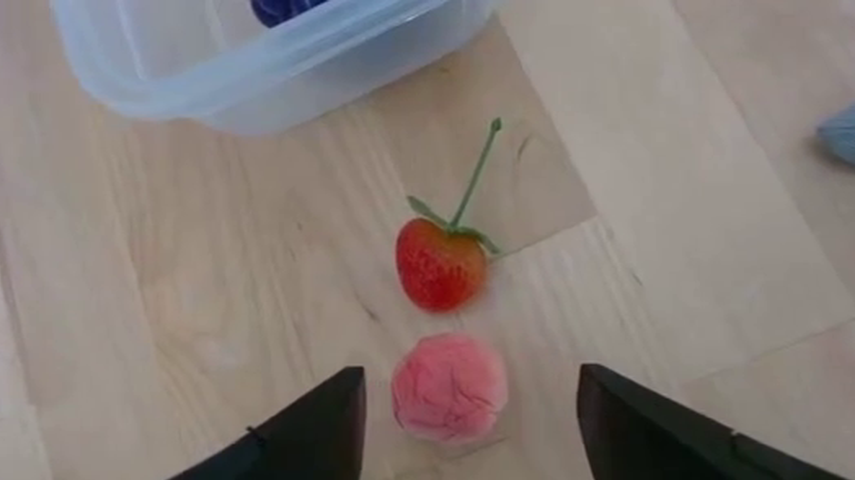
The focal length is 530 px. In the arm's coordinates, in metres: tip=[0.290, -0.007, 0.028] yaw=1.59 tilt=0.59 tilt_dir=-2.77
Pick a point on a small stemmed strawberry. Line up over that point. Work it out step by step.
Small stemmed strawberry: at (443, 266)
Spot straight below the gripper: (479, 387)
Gap right in the image ≈ -0.009 m
Gap up in the image ≈ 0.031 m
Image right, in the arm's axes = (cos(yaw), sin(yaw)) = (cos(1.59), sin(1.59)) = (-0.019, 1.000)
Image up, in the arm's axes = (-sin(yaw), cos(yaw)) = (-1.000, -0.019)
Move = gap right * image right + gap up * image up = -0.009 * (-0.019, 1.000) + 0.031 * (-1.000, -0.019) = (-0.031, -0.010) m
New position = tip + move = (0.290, -0.007) + (-0.031, -0.010) = (0.259, -0.017) m
Distance to move = sqrt((-0.031)^2 + (-0.010)^2) = 0.033 m
Lined up already (within 0.02 m)? 0.033 >= 0.02, so no
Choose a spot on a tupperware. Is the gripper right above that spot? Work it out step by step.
Tupperware: at (271, 59)
Spot straight below the gripper: (479, 387)
Gap right in the image ≈ -0.043 m
Gap up in the image ≈ 0.072 m
Image right, in the arm's axes = (cos(yaw), sin(yaw)) = (cos(1.59), sin(1.59)) = (-0.019, 1.000)
Image up, in the arm's axes = (-sin(yaw), cos(yaw)) = (-1.000, -0.019)
Move = gap right * image right + gap up * image up = -0.043 * (-0.019, 1.000) + 0.072 * (-1.000, -0.019) = (-0.071, -0.044) m
New position = tip + move = (0.290, -0.007) + (-0.071, -0.044) = (0.219, -0.051) m
Distance to move = sqrt((-0.071)^2 + (-0.044)^2) = 0.084 m
Lined up (within 0.02 m)? 0.084 >= 0.02, so no
